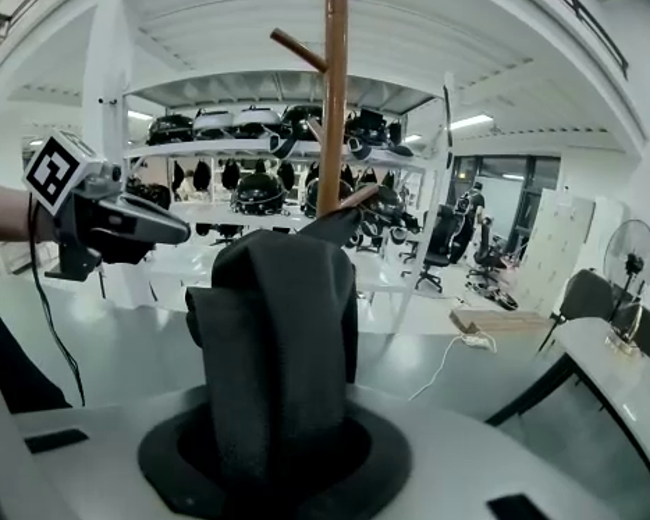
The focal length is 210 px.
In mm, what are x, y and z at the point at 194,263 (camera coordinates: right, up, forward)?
(-994, -17, 1410)

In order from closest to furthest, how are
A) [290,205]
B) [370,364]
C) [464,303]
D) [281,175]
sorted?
[370,364], [290,205], [281,175], [464,303]

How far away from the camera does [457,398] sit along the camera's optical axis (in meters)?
1.026

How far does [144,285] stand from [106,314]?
0.406 m

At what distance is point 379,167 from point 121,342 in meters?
2.310

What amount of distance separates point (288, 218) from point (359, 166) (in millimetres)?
869

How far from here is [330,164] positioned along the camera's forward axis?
0.308m

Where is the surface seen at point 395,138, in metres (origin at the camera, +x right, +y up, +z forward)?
(0.563, 0.926, 1.501)

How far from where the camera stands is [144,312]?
47.94 inches

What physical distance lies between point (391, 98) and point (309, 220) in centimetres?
101.9

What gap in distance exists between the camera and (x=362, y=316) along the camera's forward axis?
1.890 m

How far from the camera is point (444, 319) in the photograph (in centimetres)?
231.2

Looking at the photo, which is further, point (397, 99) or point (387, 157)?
point (397, 99)

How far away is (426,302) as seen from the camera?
8.685 ft

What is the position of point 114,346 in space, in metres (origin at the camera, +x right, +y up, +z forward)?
(-1.312, -0.548, 0.861)

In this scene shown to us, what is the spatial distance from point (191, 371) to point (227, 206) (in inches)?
43.88

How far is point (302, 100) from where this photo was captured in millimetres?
1440

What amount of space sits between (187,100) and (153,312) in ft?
5.656

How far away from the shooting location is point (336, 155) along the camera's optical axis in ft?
0.991

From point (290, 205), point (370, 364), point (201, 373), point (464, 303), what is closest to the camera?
point (201, 373)

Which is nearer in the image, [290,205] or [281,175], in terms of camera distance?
[290,205]

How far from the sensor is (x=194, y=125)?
3.395ft

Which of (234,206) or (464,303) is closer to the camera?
(234,206)
